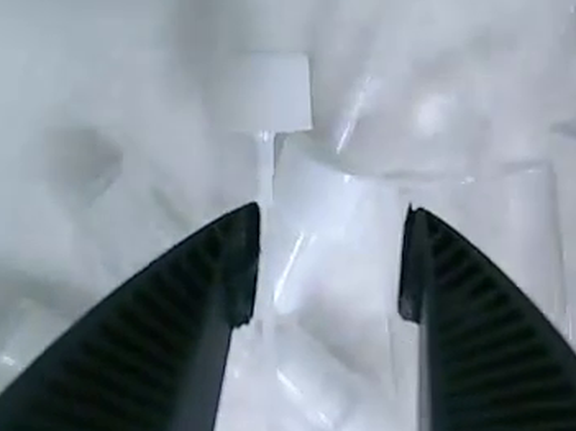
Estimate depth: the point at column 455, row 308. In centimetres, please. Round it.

11 cm.

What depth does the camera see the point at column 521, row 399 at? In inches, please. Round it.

4 in.

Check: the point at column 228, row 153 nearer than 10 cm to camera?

No.

